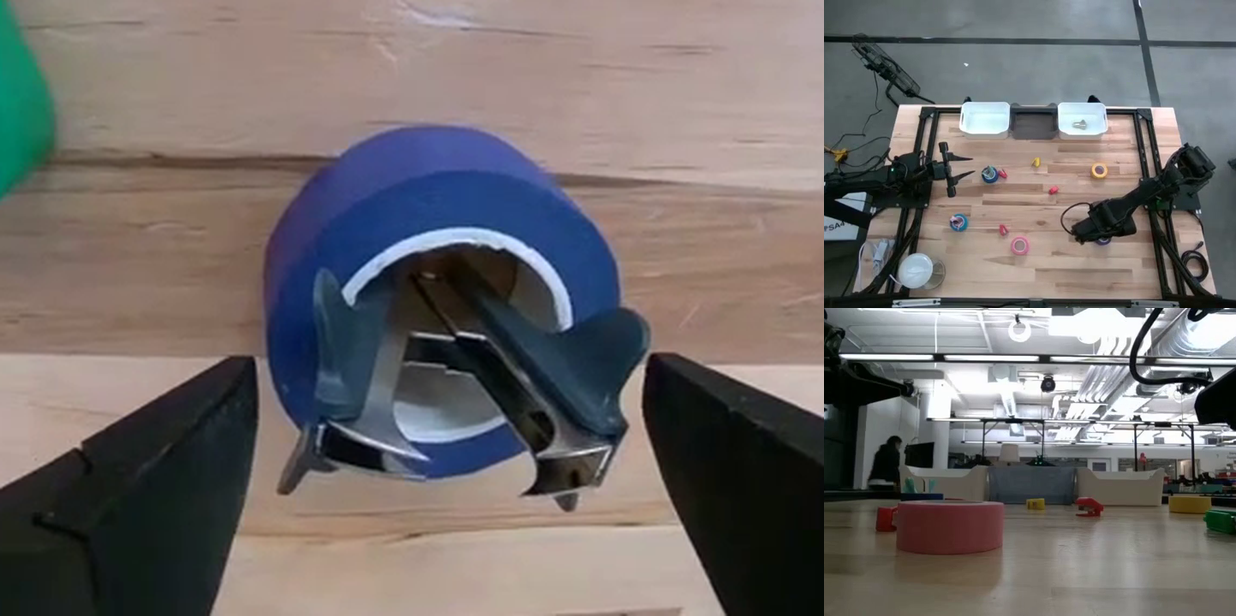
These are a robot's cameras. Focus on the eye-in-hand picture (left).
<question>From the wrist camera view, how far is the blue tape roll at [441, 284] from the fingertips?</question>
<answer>1.7cm</answer>
